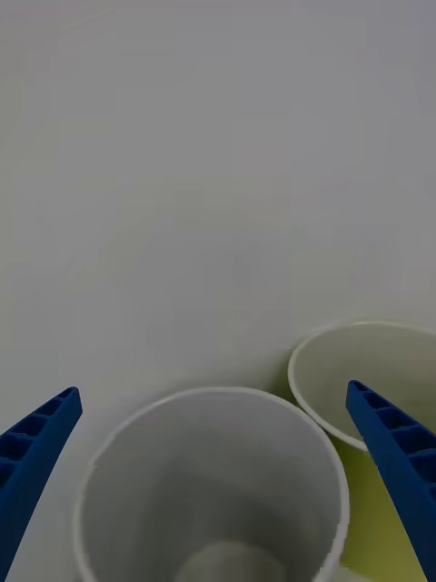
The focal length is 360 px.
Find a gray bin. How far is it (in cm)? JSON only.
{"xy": [209, 474], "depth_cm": 38.2}
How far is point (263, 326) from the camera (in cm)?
40.8
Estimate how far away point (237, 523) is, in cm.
39.1
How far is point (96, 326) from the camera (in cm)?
33.7
